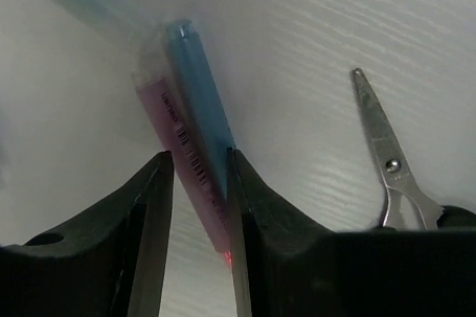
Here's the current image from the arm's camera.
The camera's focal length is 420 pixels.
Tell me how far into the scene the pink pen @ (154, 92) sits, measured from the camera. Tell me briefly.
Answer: Maybe 154 millimetres.
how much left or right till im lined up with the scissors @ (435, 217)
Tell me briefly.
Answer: 91 millimetres right, roughly.
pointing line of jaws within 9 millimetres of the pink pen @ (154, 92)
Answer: no
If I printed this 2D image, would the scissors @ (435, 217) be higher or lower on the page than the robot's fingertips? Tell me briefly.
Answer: In the 2D image, the scissors @ (435, 217) appears lower than the robot's fingertips.
